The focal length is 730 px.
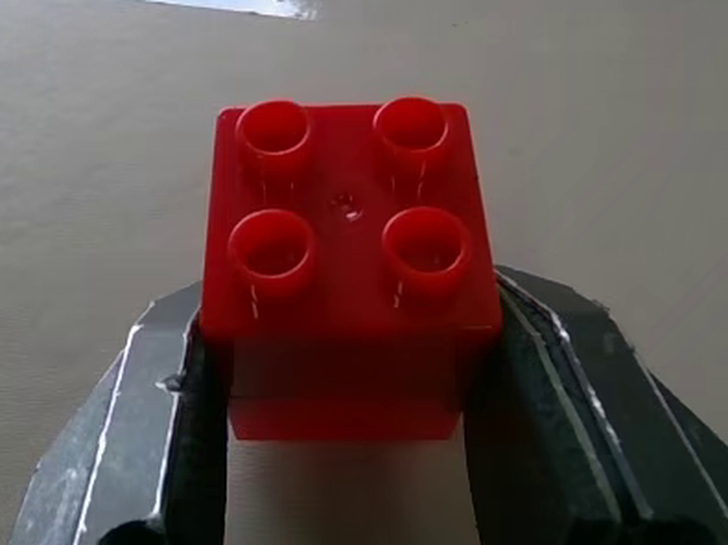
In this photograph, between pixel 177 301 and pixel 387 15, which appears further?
pixel 387 15

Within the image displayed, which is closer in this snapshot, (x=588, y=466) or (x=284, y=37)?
(x=588, y=466)

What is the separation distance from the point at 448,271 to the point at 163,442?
0.106 ft

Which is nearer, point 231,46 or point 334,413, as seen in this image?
point 334,413

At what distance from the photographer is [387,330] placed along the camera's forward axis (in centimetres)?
7.5

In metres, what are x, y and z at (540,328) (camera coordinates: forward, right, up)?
(0.077, 0.018, -0.006)

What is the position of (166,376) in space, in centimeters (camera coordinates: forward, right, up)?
(6.9, -1.9, -1.0)

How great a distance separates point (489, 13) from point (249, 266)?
105 millimetres

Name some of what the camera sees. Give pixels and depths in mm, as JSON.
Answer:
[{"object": "red cube", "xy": [347, 260], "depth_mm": 79}]

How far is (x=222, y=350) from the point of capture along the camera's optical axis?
0.077 metres

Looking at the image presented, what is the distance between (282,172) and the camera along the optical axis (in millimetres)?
82

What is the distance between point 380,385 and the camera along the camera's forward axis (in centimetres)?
8.7

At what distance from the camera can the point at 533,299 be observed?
8.1 cm

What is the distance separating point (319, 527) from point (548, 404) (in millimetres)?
40

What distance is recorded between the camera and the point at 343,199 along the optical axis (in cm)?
8.3

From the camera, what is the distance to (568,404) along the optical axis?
6.8 centimetres

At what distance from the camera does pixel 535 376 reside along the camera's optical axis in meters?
0.072

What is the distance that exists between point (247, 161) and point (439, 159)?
0.022 meters
